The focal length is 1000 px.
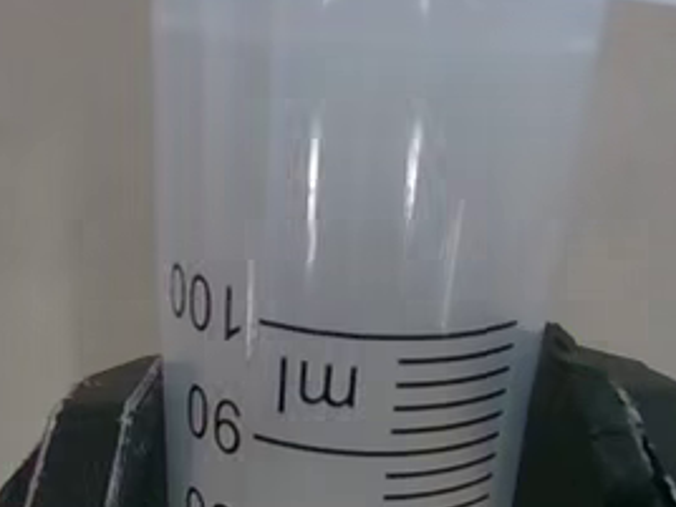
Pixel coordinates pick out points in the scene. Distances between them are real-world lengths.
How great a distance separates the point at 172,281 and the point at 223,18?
0.074 ft

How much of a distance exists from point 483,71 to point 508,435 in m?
0.03

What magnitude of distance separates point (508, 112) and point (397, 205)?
0.038 ft

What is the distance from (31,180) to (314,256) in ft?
0.15

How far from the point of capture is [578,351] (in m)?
0.09

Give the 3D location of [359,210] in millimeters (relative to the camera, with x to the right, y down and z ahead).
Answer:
(2, -3, 78)

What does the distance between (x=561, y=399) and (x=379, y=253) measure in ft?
0.07

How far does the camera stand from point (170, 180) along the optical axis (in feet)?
0.27

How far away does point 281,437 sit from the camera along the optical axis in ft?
0.27

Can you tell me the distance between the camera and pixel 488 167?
0.264 feet

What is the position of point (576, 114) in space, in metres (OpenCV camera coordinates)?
(0.020, -0.011, 0.086)

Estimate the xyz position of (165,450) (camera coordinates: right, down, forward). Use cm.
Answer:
(-1.5, 1.7, 8.6)

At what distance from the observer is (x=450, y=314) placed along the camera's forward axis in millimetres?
81

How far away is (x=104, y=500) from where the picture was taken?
0.07m

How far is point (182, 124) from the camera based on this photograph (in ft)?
0.27

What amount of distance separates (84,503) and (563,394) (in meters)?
0.04

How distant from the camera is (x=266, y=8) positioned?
77 mm

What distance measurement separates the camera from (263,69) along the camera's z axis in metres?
0.08
